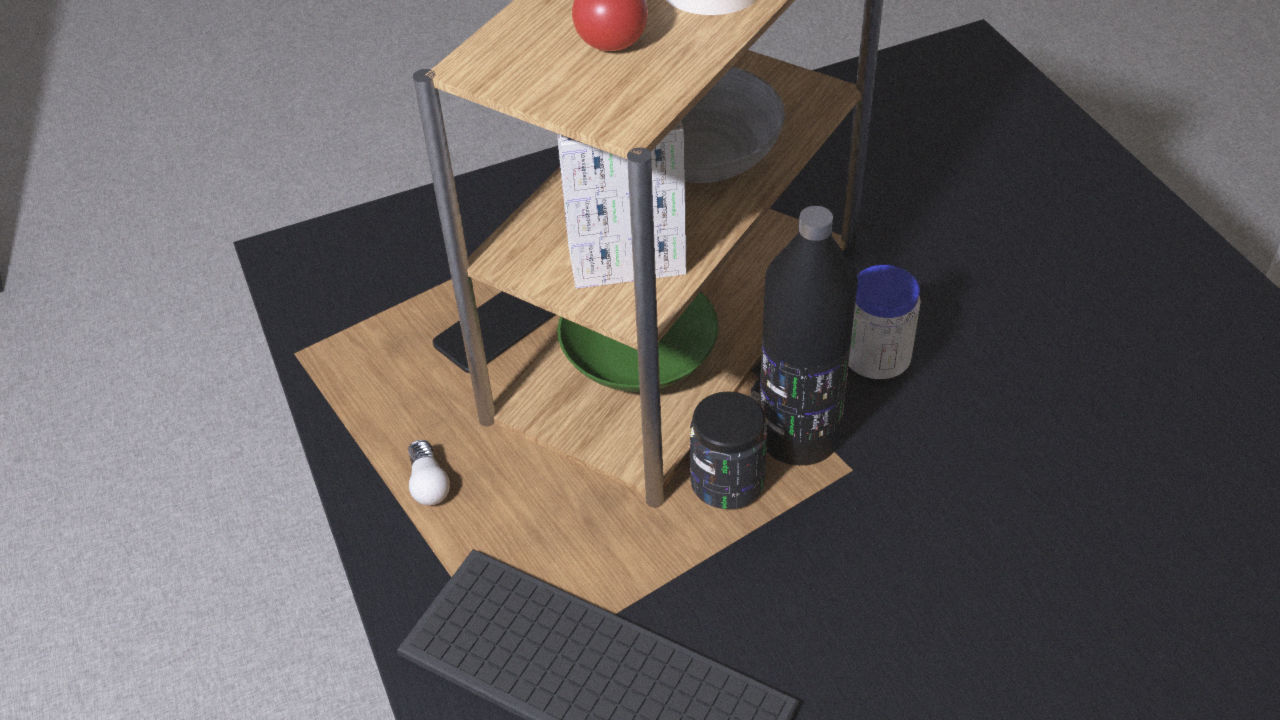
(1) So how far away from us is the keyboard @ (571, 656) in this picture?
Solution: Its depth is about 1.27 m.
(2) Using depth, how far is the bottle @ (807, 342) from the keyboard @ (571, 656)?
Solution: About 0.37 m apart.
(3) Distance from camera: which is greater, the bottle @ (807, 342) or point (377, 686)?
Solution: Point (377, 686) is the farther one.
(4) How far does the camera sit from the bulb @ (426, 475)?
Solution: It's about 1.39 m away.
